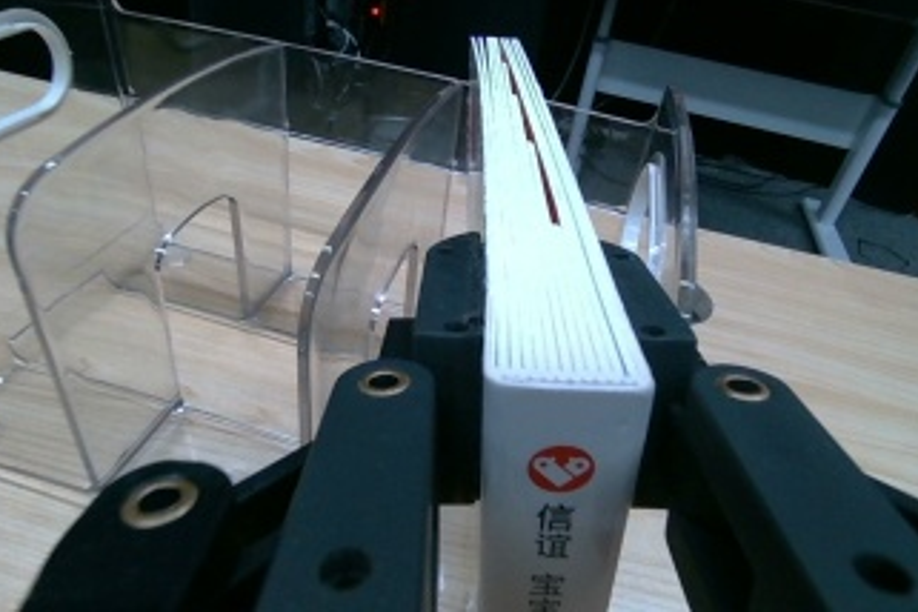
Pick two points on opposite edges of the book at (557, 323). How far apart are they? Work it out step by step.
Actual size ≈ 1.8 cm
Endpoints: (486, 325), (628, 323)
Size in pixels = sqrt((628 - 486)^2 + (325 - 323)^2) = 142 px
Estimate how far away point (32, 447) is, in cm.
23.3
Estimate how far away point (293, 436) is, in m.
0.252
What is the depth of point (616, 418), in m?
0.072
